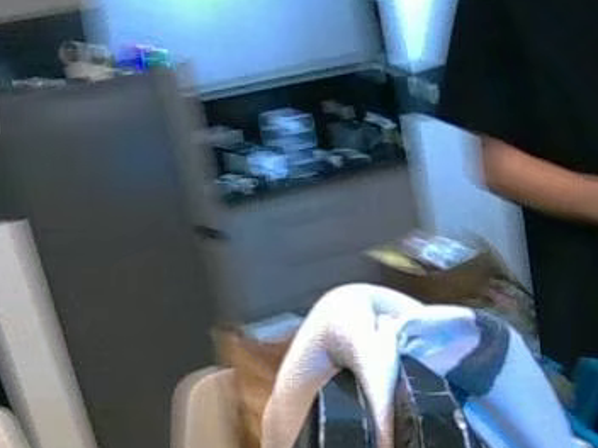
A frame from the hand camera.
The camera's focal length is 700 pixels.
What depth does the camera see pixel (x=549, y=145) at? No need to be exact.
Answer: 88 cm
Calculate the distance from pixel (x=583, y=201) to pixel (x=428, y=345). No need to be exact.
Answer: 80 cm
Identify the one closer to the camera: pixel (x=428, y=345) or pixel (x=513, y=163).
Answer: Pixel (x=428, y=345)
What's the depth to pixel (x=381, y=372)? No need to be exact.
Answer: 9 cm
